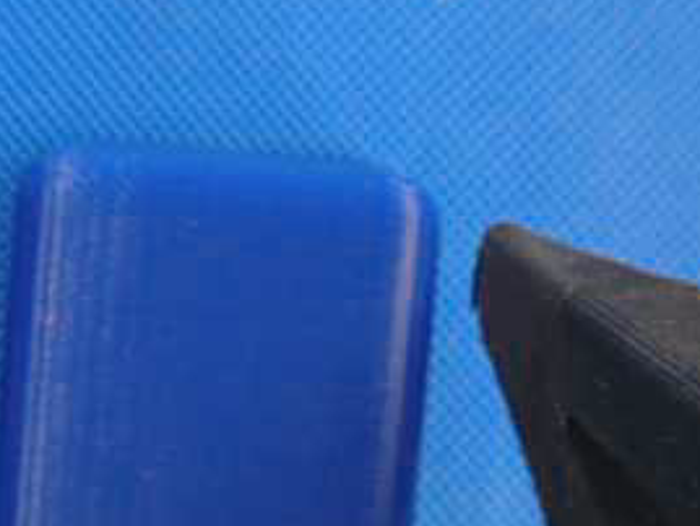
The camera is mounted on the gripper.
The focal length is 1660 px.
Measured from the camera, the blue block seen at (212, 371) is 0.14 metres away.
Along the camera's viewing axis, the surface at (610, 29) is 0.18 metres out.
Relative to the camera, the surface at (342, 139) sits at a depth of 0.17 metres.
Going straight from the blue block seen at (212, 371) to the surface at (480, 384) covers 0.05 metres.
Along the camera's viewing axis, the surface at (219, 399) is 0.14 metres out.
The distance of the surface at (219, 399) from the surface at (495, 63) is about 0.06 metres.
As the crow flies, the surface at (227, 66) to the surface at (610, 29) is 0.04 metres.
